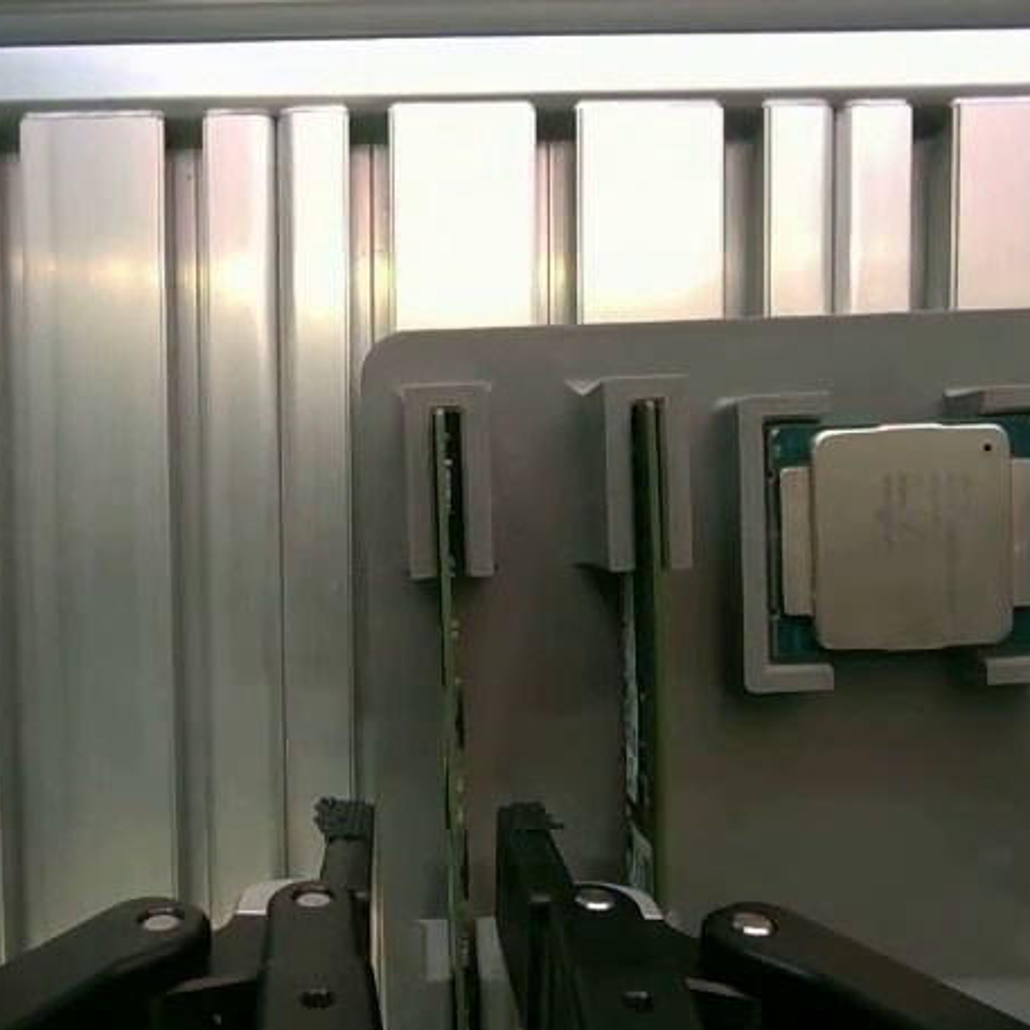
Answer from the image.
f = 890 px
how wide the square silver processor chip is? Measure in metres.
approx. 0.038 meters

